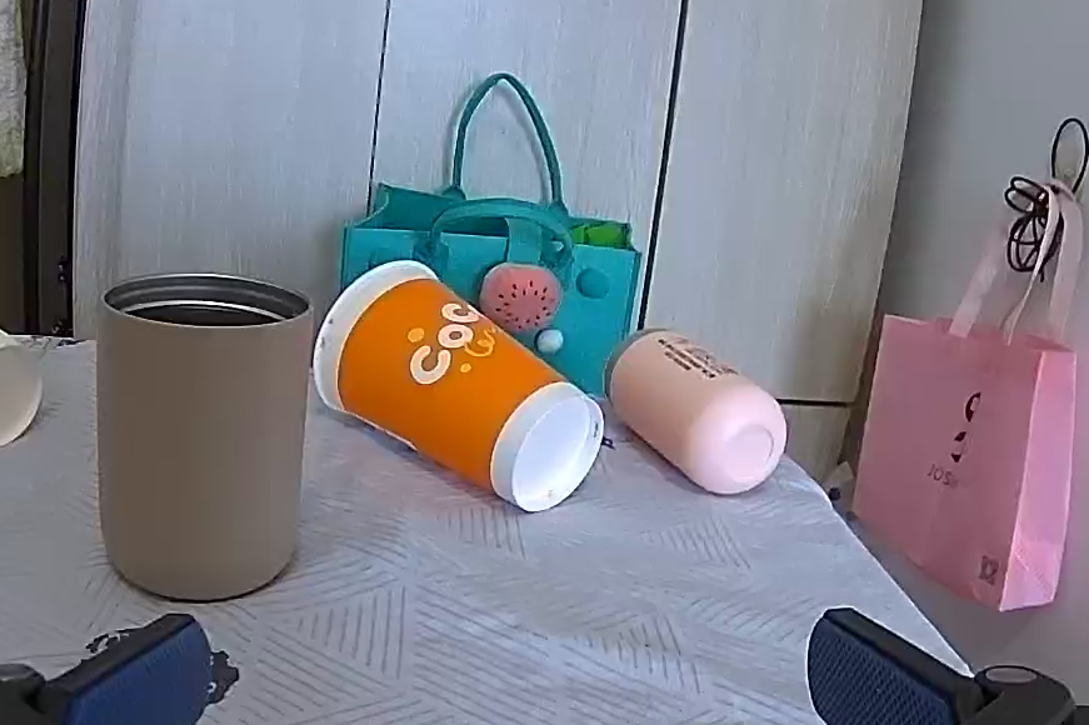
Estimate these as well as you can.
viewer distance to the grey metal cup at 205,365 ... 0.283 meters
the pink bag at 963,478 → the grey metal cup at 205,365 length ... 0.871 meters
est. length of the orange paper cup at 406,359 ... 0.155 meters
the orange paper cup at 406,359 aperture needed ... 0.071 meters
